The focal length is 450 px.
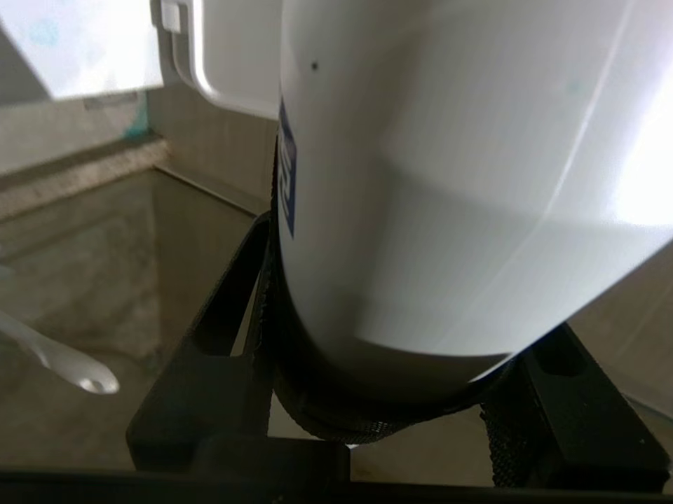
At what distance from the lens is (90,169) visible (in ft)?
2.40

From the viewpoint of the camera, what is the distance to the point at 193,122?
0.78 m

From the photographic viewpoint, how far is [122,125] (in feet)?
2.63

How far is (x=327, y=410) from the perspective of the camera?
0.324ft

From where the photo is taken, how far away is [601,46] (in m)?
0.04

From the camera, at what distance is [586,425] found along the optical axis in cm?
7.1

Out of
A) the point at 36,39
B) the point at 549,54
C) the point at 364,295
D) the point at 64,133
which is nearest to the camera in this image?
the point at 549,54

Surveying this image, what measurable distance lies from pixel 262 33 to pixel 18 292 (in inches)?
26.26

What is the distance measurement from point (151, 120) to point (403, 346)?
0.88m

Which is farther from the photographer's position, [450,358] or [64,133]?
[64,133]

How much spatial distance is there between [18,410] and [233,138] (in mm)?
491

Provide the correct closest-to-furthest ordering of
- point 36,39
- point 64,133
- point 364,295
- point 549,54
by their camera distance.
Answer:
point 549,54 < point 364,295 < point 36,39 < point 64,133

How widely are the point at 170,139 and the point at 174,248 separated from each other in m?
0.23

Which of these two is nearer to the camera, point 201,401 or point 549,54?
point 549,54

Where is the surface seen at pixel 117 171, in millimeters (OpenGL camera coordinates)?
(-378, 140, -775)

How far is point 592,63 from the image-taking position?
44 mm

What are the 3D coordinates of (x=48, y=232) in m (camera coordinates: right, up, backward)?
(-0.468, 0.033, -0.725)

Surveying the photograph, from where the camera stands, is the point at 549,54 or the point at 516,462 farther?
the point at 516,462

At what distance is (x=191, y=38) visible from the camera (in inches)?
12.34

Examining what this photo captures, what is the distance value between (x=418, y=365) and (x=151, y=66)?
344mm

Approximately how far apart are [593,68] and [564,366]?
2.34 inches

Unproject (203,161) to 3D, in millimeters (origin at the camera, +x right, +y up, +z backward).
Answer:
(-238, 164, -810)

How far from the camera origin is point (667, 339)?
56.9 cm
